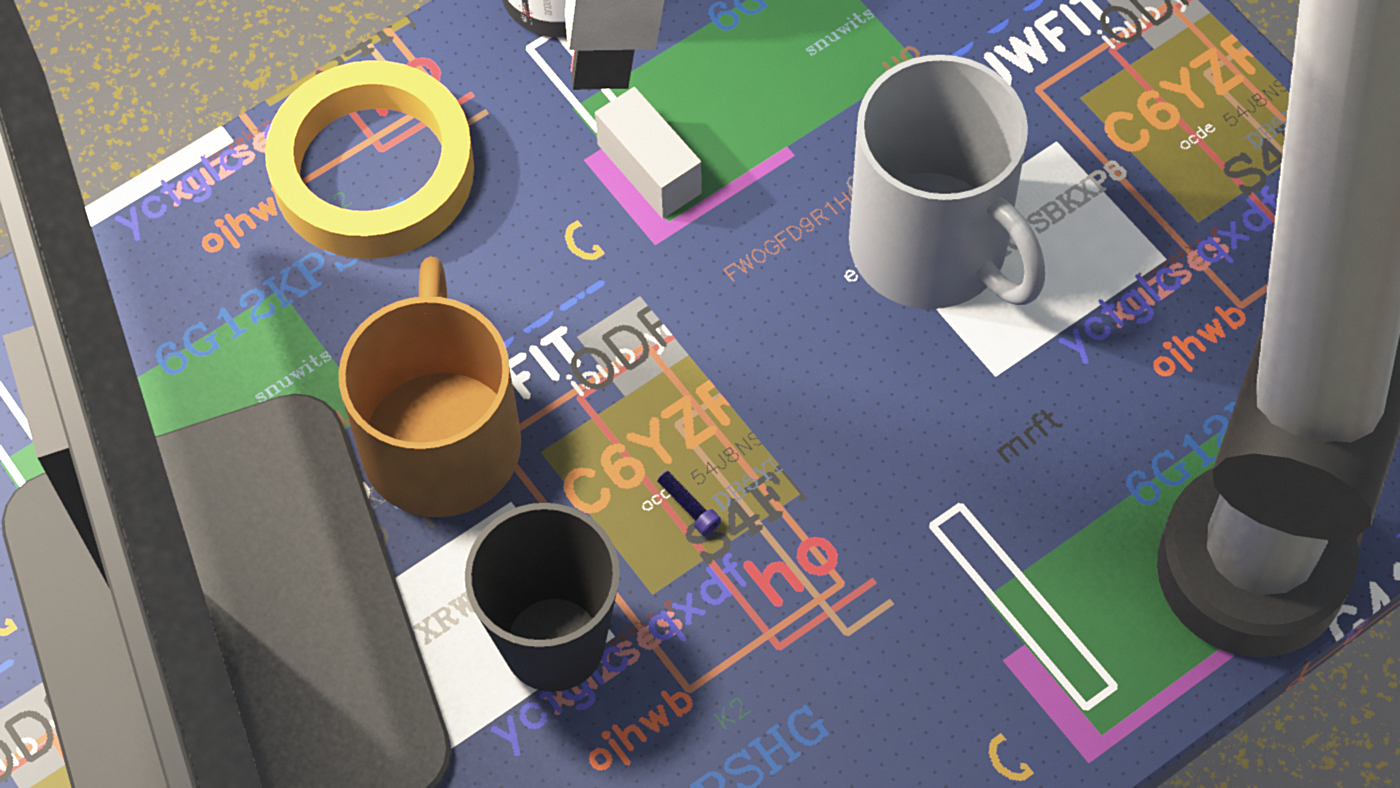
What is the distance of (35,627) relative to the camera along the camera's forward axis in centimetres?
126.5

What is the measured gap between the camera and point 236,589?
1.273 m

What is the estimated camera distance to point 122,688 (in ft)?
4.105

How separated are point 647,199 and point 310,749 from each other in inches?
13.11

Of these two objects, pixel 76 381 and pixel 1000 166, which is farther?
pixel 1000 166

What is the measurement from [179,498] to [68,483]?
0.263 metres

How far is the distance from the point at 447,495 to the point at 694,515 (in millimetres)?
118

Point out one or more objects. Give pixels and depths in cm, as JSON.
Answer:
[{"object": "cup", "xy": [545, 592], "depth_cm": 126.9}]

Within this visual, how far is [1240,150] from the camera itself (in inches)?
54.51

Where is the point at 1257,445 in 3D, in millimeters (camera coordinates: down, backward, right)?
(21, -1101, 228)

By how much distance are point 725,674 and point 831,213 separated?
25.5 cm

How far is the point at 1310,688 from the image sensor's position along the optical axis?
189.3 centimetres

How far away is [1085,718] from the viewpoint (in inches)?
49.18

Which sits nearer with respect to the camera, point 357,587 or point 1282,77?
point 357,587

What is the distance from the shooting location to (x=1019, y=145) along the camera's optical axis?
4.141ft

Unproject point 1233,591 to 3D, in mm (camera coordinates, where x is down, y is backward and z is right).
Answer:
(91, -1239, 245)

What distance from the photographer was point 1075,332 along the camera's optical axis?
1339 millimetres

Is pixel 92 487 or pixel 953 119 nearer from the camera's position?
pixel 92 487
